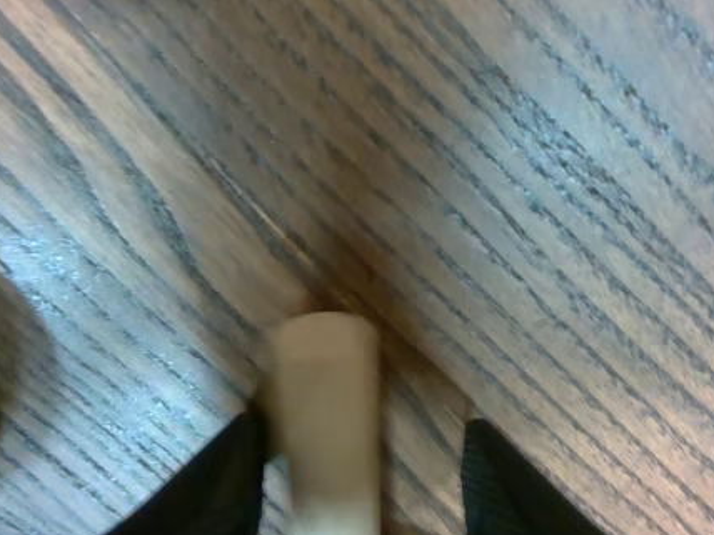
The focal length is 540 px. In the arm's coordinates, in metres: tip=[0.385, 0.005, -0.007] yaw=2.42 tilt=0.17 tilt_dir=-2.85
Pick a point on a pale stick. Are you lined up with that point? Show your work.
Pale stick: pixel (326, 395)
Where the gripper would land: (360, 438)
Offset right in the picture: about -0.006 m
Offset up in the picture: about 0.011 m
Picture right, in the arm's axes = (cos(yaw), sin(yaw)) = (cos(2.42), sin(2.42)) = (-0.751, 0.661)
Picture up, in the arm's axes = (-sin(yaw), cos(yaw)) = (-0.661, -0.751)
Move = offset right * picture right + offset up * picture up = -0.006 * (-0.751, 0.661) + 0.011 * (-0.661, -0.751) = (-0.003, -0.012) m
New position = tip + move = (0.385, 0.005) + (-0.003, -0.012) = (0.382, -0.007) m
Distance to move = sqrt((-0.003)^2 + (-0.012)^2) = 0.012 m
Lined up (within 0.02 m)? 0.012 < 0.02, so yes
